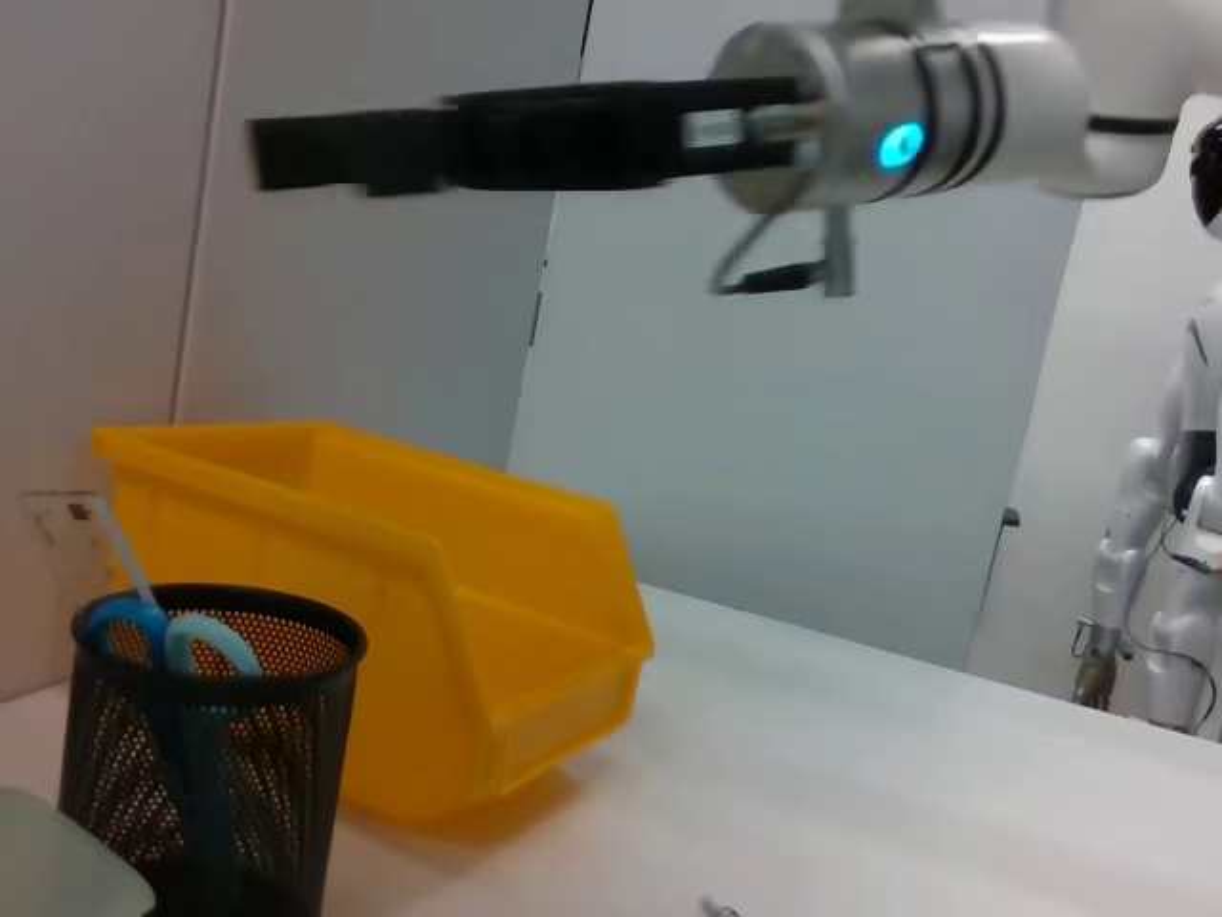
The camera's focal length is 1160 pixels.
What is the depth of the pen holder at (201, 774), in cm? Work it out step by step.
True size ≈ 7.6 cm
Edge pixels: (66, 740), (342, 762)
Apparent size = √((342 - 66)² + (762 - 740)²) = 277 px
Distance from the camera = focal length × true size / apparent size = 1160 × 7.6 / 277 = 31.8 cm
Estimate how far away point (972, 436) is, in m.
0.918
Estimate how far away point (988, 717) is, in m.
0.723
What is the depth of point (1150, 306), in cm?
243.4
